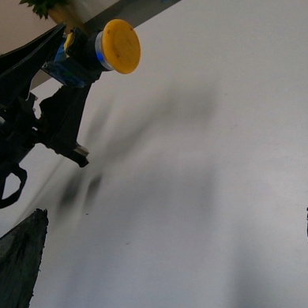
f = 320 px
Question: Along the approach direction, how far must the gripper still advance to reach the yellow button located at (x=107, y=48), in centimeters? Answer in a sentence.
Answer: The yellow button located at (x=107, y=48) lies ahead of the gripper tips, along the gripper axis, by 13.9 centimeters.

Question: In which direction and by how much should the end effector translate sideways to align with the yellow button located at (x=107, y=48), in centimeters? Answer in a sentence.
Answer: The lateral shift required before the jaws line up with the yellow button located at (x=107, y=48) is 3.4 centimeters left.

